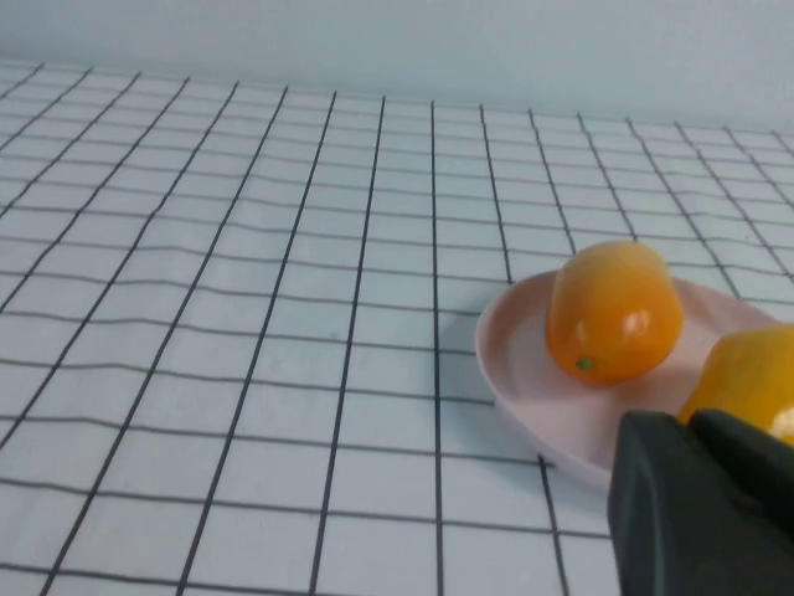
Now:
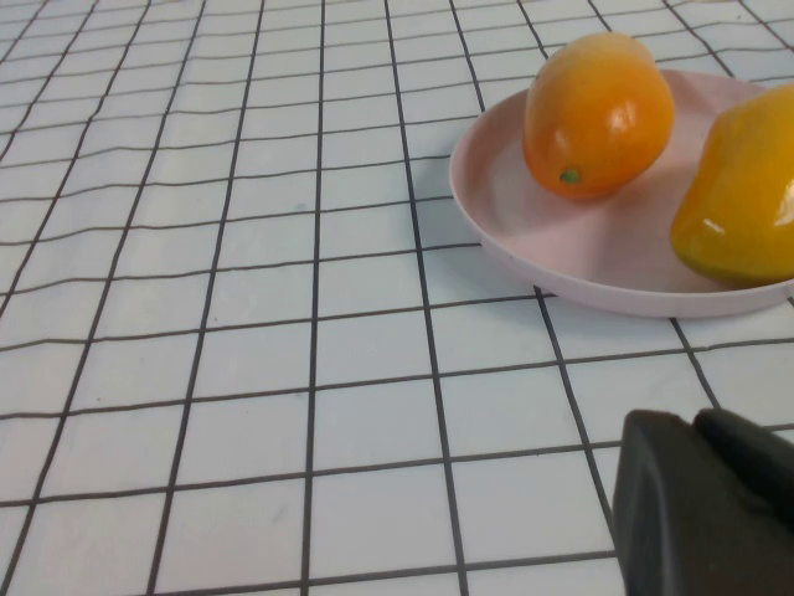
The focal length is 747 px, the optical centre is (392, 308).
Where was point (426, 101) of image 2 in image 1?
[458, 258]
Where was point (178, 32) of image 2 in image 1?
[242, 148]
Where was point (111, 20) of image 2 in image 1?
[182, 123]
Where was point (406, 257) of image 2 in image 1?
[424, 403]
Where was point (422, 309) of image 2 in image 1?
[433, 456]
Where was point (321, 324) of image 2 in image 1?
[340, 452]
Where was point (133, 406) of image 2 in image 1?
[157, 499]
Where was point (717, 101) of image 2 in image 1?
[721, 316]
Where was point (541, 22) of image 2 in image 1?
[569, 207]
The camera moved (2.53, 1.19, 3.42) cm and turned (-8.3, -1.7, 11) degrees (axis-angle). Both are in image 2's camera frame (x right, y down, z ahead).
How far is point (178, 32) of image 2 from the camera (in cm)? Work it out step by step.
Match in image 1: (242, 148)
Lens distortion: small
With the camera's turn undone = (242, 148) rotated by (8.3, 1.7, -11) degrees = (220, 64)
Parallax in x = 220 − 178 = 42 px
Pixels from centre = 220 − 392 = -172 px
Depth = (focal length × move right − pixels from centre × move ahead) ÷ parallax = (747 × 2.53 − (-172) × 3.42) ÷ 42 = (1889.91 − (-588.24)) ÷ 42 = 2478.15 ÷ 42 = 59.0 cm
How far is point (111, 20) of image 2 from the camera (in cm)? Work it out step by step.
Match in image 1: (182, 123)
Lens distortion: small
With the camera's turn undone = (182, 123) rotated by (8.3, 1.7, -11) degrees = (154, 50)
Parallax in x = 154 − 111 = 43 px
Pixels from centre = 154 − 392 = -238 px
Depth = (focal length × move right − pixels from centre × move ahead) ÷ parallax = (747 × 2.53 − (-238) × 3.42) ÷ 43 = (1889.91 − (-813.96)) ÷ 43 = 2703.87 ÷ 43 = 62.9 cm
